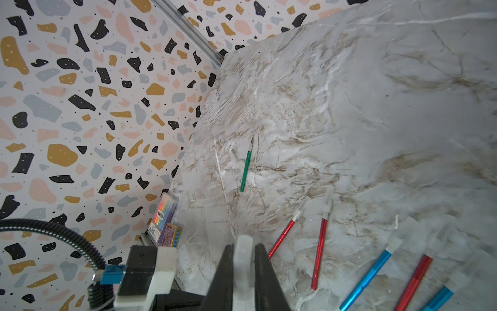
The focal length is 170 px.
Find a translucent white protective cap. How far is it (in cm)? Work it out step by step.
Location: (409, 224)
Endpoints: (386, 251), (413, 219)
Span in pixels = √((413 − 386)² + (251 − 219)²) = 42 px
True span ≈ 4.8 cm
Depth = focal length × true span / span in pixels = 170 × 4.8 / 42 = 19.4 cm
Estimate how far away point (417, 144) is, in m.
0.24
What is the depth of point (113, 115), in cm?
55.8
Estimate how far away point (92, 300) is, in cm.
15.8
